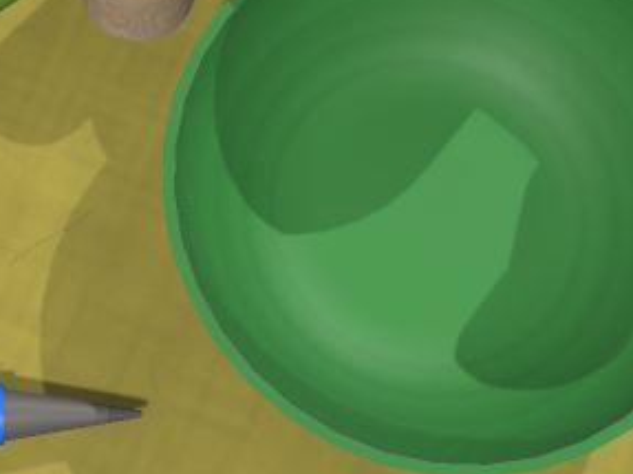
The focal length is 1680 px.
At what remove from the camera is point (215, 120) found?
41.3 centimetres

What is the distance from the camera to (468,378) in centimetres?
42.0

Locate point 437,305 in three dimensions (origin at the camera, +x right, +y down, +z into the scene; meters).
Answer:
(0.030, 0.017, 0.427)

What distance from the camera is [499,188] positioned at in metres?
0.436

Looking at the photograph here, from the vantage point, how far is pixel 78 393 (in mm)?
412

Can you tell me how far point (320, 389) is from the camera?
40.4 centimetres

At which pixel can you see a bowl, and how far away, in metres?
(453,195), 0.434 metres

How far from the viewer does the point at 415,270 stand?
0.428 meters

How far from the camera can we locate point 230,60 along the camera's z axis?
0.412 meters

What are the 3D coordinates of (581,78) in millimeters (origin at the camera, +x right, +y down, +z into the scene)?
(68, -41, 436)

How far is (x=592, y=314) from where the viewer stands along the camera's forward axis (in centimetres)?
42.6
